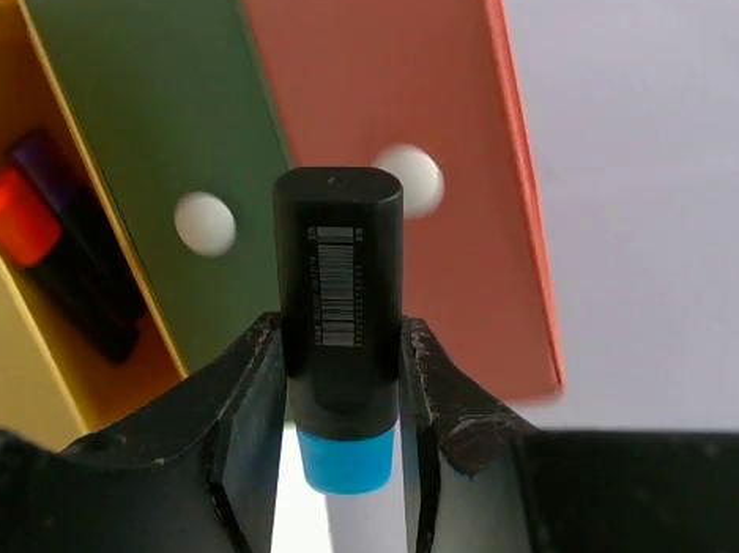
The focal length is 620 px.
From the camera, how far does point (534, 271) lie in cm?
21.1

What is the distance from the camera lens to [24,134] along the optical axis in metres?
0.28

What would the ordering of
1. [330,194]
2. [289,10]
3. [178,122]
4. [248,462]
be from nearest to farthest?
[248,462]
[330,194]
[289,10]
[178,122]

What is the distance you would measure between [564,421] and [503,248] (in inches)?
15.06

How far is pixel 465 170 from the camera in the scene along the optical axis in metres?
0.20

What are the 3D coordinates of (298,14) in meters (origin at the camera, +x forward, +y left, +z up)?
(0.187, 0.022, 0.080)

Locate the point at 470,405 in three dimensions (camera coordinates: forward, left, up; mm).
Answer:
(90, -15, -19)

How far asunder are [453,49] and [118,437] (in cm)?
15.0

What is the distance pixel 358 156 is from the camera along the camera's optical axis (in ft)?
0.67

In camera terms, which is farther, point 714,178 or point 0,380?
point 714,178

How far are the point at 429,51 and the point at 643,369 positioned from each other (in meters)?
0.43

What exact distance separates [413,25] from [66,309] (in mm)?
201

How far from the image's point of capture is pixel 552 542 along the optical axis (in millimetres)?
35

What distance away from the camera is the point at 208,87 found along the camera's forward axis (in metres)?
0.20

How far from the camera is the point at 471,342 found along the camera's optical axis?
227mm

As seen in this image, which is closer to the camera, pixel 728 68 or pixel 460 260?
pixel 460 260

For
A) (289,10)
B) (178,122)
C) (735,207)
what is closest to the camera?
(289,10)

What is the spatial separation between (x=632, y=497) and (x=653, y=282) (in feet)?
1.81

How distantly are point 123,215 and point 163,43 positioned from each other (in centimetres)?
6.6

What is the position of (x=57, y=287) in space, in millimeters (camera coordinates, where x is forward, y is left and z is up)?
(272, 138, -5)

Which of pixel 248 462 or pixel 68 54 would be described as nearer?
pixel 248 462

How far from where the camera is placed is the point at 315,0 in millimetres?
184

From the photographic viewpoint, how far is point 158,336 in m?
0.33
